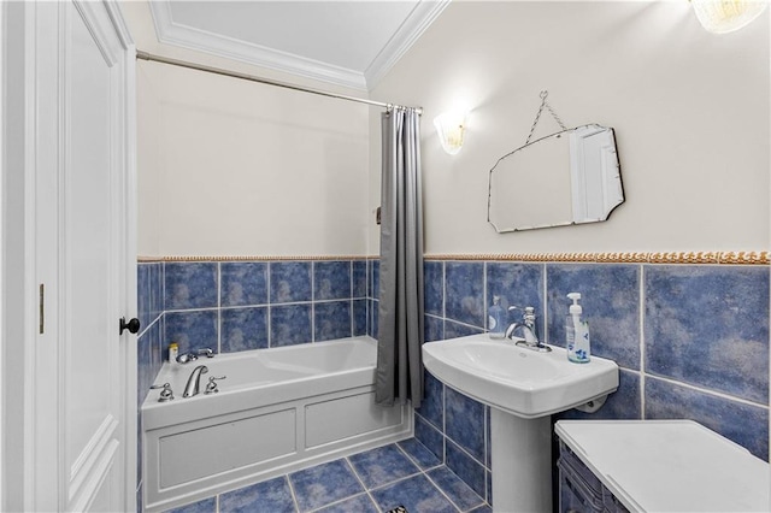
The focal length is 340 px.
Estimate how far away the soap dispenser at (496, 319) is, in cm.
152.0
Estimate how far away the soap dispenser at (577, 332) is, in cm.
115.4
